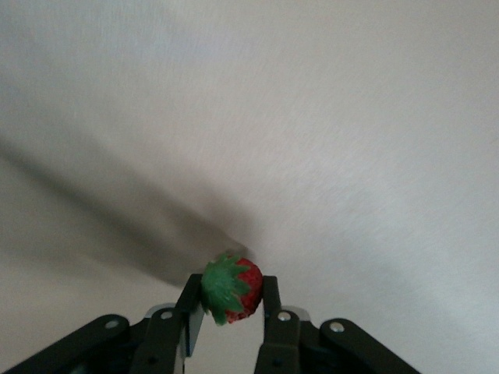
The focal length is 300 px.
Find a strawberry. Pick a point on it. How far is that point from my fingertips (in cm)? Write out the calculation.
Where the fingertips would meet: pixel (232, 304), depth ≈ 16.4 cm
Strawberry: pixel (232, 280), depth ≈ 13.8 cm
Forward = object depth - fingertip depth = 13.8 - 16.4 = -2.6 cm
Right of the fingertips ≈ 0.2 cm
Down from the fingertips ≈ -2.1 cm
Straight-line distance = √(forward² + right² + down²) = √((-2.6)² + 0.2² + (-2.1)²) = 3.3 cm
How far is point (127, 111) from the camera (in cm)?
13.8
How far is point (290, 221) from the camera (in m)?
0.164
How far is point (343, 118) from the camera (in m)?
0.153
